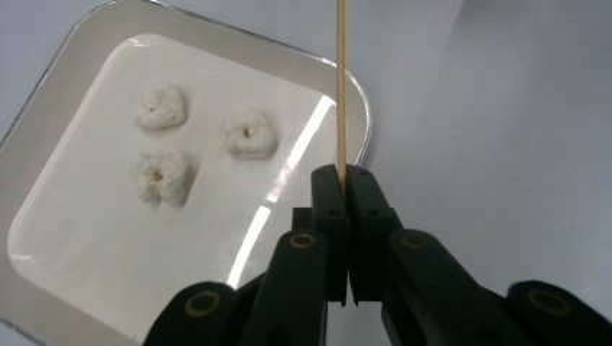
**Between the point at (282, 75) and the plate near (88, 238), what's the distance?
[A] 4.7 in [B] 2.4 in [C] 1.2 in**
[A] 4.7 in

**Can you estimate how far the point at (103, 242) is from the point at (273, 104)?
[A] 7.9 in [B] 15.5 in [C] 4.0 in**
[C] 4.0 in

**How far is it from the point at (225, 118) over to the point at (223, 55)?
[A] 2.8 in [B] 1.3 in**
[B] 1.3 in

